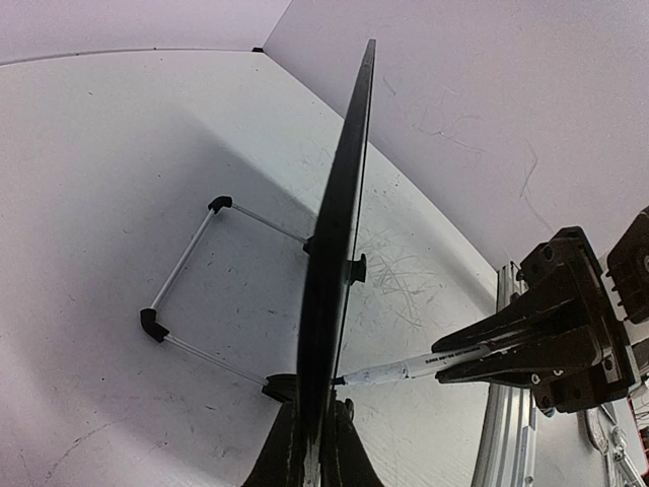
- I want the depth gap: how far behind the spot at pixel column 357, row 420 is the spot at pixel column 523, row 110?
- approximately 11.0 inches
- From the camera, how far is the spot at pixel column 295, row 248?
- approximately 14.3 inches
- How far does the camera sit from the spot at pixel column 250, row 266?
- approximately 12.3 inches
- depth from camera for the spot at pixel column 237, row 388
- approximately 9.1 inches
